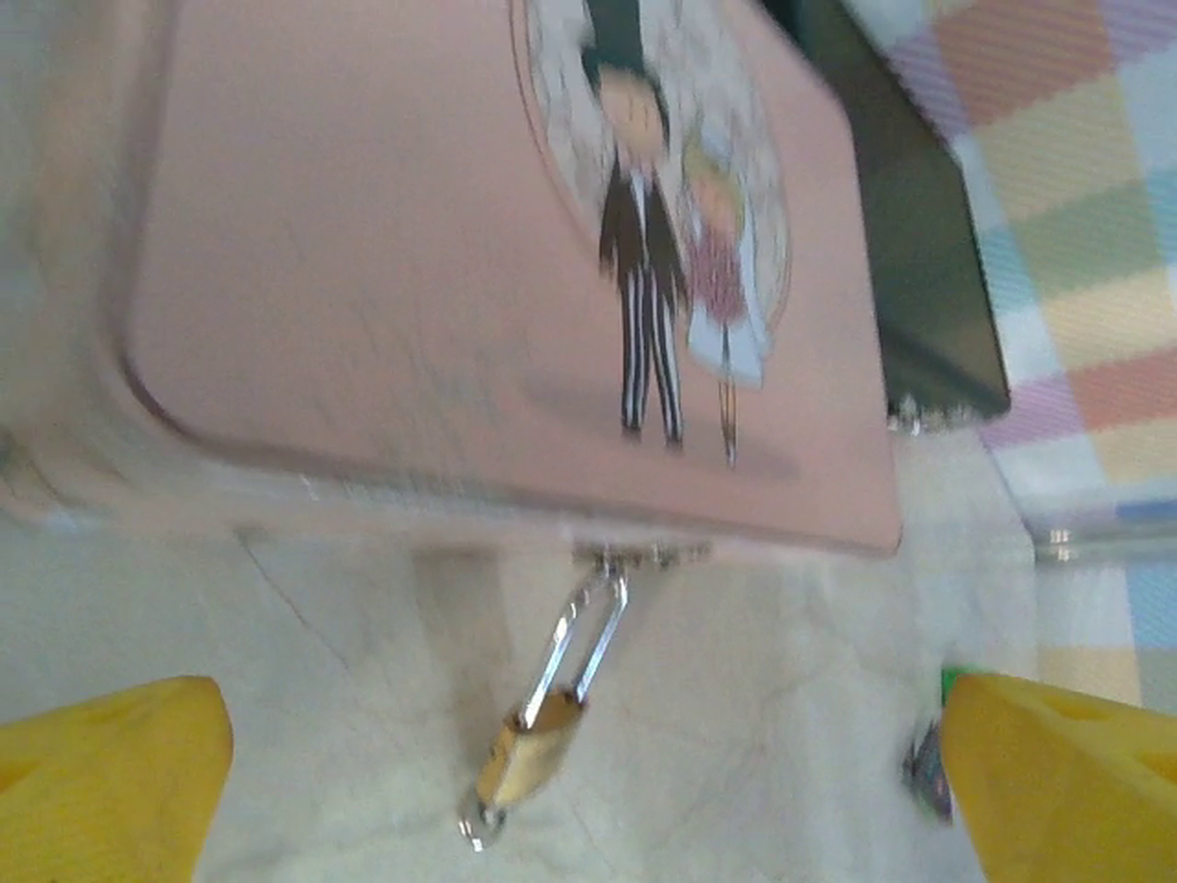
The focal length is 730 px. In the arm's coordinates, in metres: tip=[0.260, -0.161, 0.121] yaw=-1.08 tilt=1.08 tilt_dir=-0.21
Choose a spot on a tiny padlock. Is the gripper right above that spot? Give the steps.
Tiny padlock: at (534, 744)
Where the gripper would land: (471, 710)
Error right in the picture ≈ 0.072 m
Error up in the picture ≈ -0.014 m
Picture right, in the arm's axes = (cos(yaw), sin(yaw)) = (cos(-1.08), sin(-1.08)) = (0.471, -0.882)
Picture up, in the arm's axes = (-sin(yaw), cos(yaw)) = (0.882, 0.471)
Move = error right × picture right + error up × picture up = 0.072 × (0.471, -0.882) + (-0.014) × (0.882, 0.471) = (0.022, -0.070) m
Goal = tip + move = (0.260, -0.161) + (0.022, -0.070) = (0.282, -0.231) m
Distance to move = √(0.022² + (-0.070)²) = 0.073 m
Lined up (within 0.02 m)? 0.073 ≥ 0.02, so no
